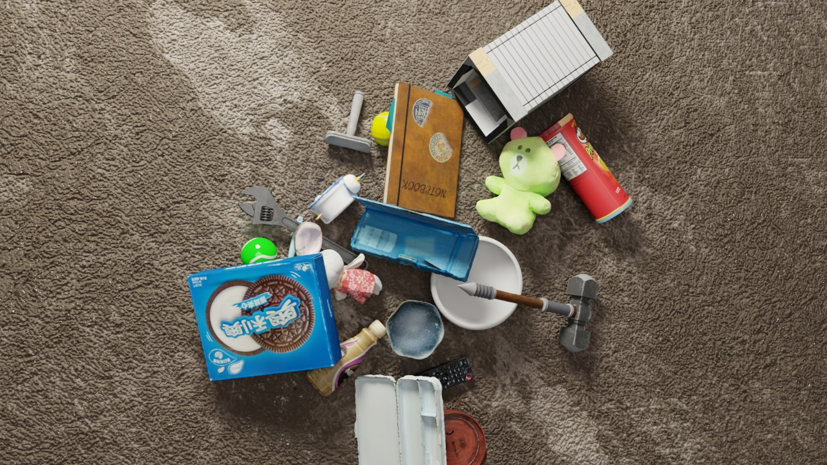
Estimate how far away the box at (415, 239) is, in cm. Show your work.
Edge pixels: (358, 223), (475, 256)
Physical size across the line of sight ≈ 21.8 cm
Apparent size = √((475 − 358)² + (256 − 223)²) = 122 px
Focal length ≈ 590 px
Distance = focal length × physical size / apparent size = 590 × 21.8 / 122 = 105.4 cm
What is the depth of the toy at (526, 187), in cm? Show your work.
Edge pixels: (541, 137), (503, 226)
Physical size across the line of sight ≈ 18.8 cm
Apparent size = √((541 − 503)² + (226 − 137)²) = 97 px
Distance = focal length × physical size / apparent size = 590 × 18.8 / 97 = 114.4 cm
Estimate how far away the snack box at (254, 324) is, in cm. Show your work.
Edge pixels: (198, 329), (332, 309)
Physical size across the line of sight ≈ 23.9 cm
Apparent size = √((332 − 198)² + (329 − 309)²) = 135 px
Distance = focal length × physical size / apparent size = 590 × 23.9 / 135 = 104.5 cm
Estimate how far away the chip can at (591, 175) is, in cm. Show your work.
Edge pixels: (552, 124), (617, 215)
Physical size across the line of sight ≈ 22.1 cm
Apparent size = √((617 − 552)² + (215 − 124)²) = 112 px
Distance = focal length × physical size / apparent size = 590 × 22.1 / 112 = 116.4 cm
